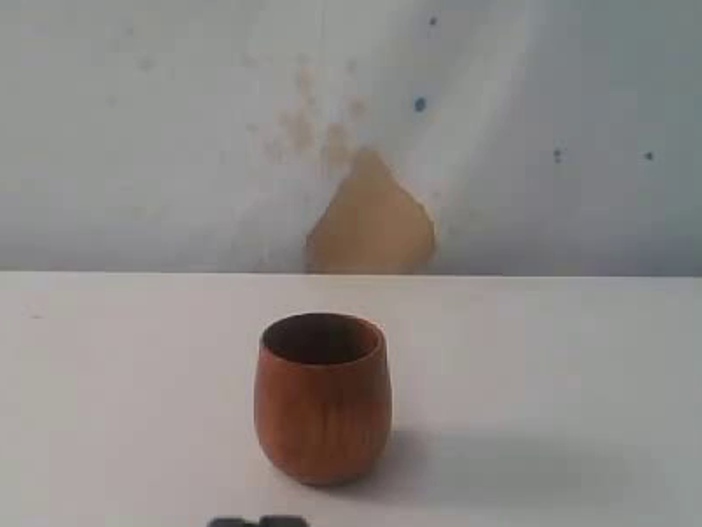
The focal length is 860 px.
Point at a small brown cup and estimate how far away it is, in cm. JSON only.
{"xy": [321, 391], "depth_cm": 42.5}
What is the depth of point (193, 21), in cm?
69.9
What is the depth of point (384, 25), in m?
0.688
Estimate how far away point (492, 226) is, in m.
0.752
